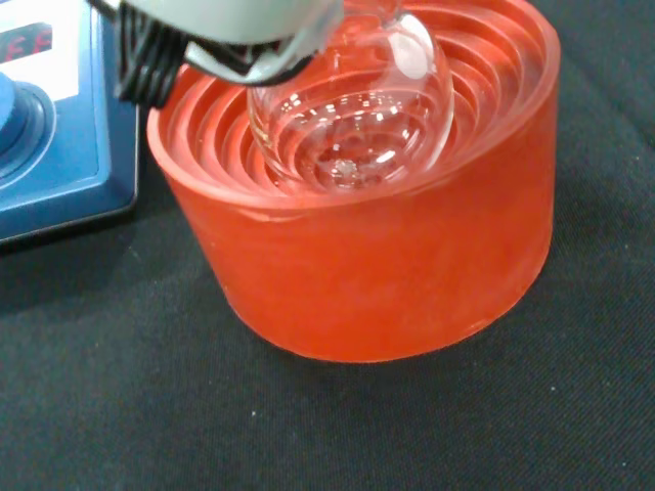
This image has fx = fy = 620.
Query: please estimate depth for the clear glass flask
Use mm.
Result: 143 mm
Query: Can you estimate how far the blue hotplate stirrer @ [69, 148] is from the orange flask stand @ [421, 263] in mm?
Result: 120 mm
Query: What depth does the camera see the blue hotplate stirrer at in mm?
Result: 189 mm
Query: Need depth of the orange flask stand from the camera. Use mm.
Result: 124 mm
